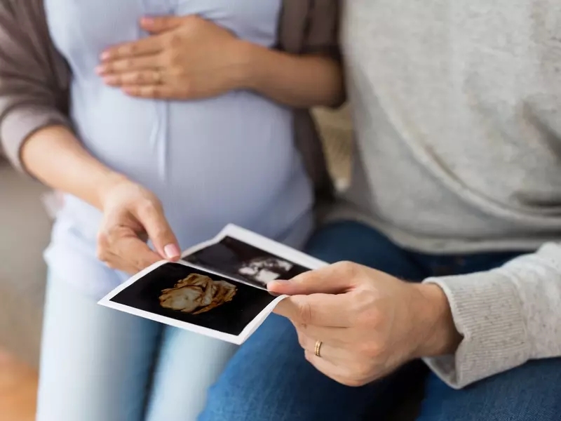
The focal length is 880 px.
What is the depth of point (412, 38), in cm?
101.6
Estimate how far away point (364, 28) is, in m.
1.04
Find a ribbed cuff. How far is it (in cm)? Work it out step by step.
Location: (482, 328)
Endpoints: (477, 380), (488, 272)
Apparent size = √((488 - 477)² + (380 - 272)²) = 109 px
Actual size ≈ 11.0 cm
Depth = focal length · actual size / apparent size = 880 · 11.0 / 109 = 88.8 cm
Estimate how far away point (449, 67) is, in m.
1.00
